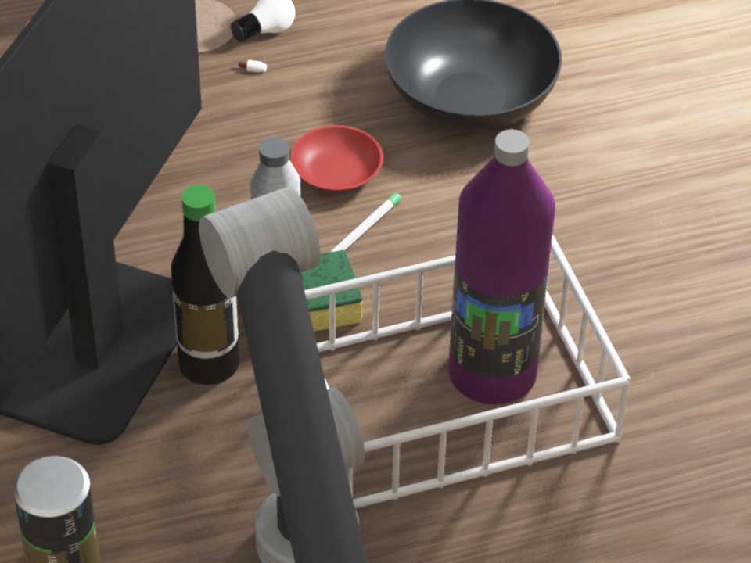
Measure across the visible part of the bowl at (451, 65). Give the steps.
Actual size ≈ 19.1 cm
Edges: (387, 65), (561, 65)
Size in pixels = 561 - 387 = 174 px
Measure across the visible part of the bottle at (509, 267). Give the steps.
Actual size ≈ 8.7 cm
Edges: (454, 264), (548, 270)
Size in pixels = √((548 - 454)² + (270 - 264)²) = 94 px
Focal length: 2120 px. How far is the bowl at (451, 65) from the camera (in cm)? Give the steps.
Distance = focal length · actual size / size in pixels = 2120 · 19.1 / 174 = 232.7 cm
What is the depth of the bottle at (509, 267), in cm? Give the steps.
Distance = focal length · actual size / size in pixels = 2120 · 8.7 / 94 = 196.2 cm
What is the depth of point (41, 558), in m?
1.866
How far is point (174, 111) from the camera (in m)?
2.145
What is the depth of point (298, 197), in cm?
174.7
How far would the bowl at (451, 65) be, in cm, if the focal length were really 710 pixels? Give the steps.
Distance = focal length · actual size / size in pixels = 710 · 19.1 / 174 = 77.9 cm
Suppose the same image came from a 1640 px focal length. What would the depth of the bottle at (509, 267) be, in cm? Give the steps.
Distance = focal length · actual size / size in pixels = 1640 · 8.7 / 94 = 151.8 cm
